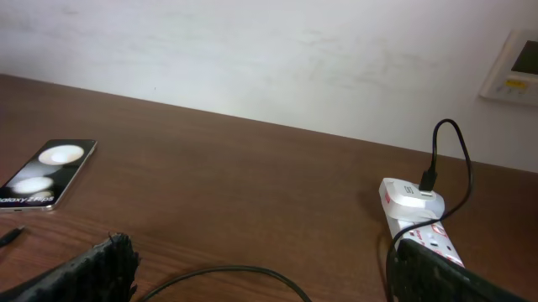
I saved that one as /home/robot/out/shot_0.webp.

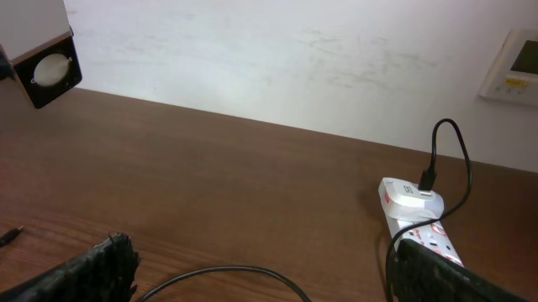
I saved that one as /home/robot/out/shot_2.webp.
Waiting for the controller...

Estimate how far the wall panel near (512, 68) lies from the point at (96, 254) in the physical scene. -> ~26.6 in
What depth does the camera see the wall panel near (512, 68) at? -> ~19.5 in
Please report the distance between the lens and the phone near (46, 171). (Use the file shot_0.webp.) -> ~14.5 in
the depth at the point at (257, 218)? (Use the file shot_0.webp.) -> ~13.9 in
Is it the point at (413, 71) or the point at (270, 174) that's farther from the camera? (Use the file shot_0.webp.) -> The point at (413, 71)
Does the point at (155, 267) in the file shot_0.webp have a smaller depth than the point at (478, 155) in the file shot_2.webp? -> Yes
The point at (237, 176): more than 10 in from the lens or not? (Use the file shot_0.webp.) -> Yes
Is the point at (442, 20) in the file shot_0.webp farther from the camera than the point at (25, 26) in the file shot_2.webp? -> Yes
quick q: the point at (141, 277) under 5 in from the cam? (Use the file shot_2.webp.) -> No
